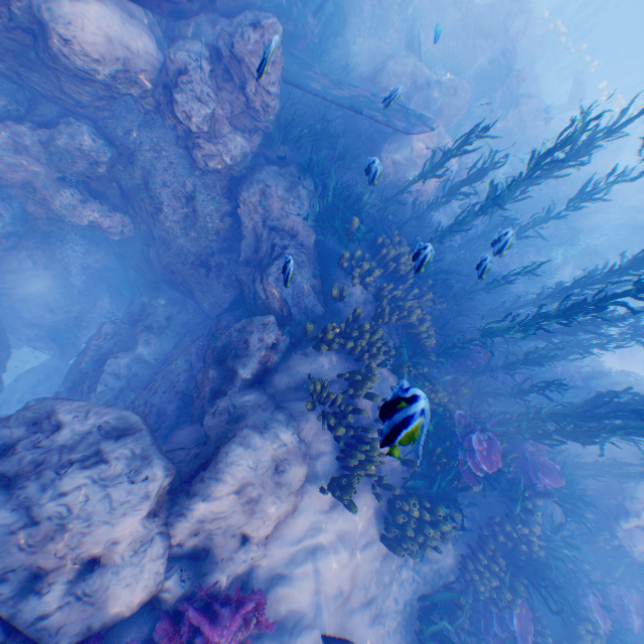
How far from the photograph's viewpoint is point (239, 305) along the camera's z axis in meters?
10.1

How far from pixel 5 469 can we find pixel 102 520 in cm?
167

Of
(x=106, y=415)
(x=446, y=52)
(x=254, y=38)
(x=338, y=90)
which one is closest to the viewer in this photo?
(x=106, y=415)

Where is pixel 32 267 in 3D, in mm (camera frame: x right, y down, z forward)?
(-9904, -1877, 11023)

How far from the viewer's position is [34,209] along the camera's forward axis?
927 cm

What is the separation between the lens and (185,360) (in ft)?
29.4

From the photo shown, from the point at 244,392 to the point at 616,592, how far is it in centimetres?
1222

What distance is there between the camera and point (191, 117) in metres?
6.93

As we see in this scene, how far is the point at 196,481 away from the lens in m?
5.51

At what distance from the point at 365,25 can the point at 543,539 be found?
22.4 m

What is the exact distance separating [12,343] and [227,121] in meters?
15.8

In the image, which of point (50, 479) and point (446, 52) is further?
point (446, 52)

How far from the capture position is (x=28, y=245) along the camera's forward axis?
10086mm

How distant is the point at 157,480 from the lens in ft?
16.7

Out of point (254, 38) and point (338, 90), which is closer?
point (254, 38)

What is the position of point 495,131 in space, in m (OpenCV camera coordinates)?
(9.89, -10.86, 18.34)

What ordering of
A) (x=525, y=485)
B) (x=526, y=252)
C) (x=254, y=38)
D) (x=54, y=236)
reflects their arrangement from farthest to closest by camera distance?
(x=526, y=252) → (x=54, y=236) → (x=525, y=485) → (x=254, y=38)

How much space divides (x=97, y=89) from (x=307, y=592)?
39.5 feet

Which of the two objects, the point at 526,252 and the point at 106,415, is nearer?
the point at 106,415

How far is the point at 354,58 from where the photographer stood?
13.8 meters

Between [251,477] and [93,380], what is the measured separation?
765 cm

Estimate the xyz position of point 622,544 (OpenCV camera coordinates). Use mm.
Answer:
(9627, 7144, 10320)

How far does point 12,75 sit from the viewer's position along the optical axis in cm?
759
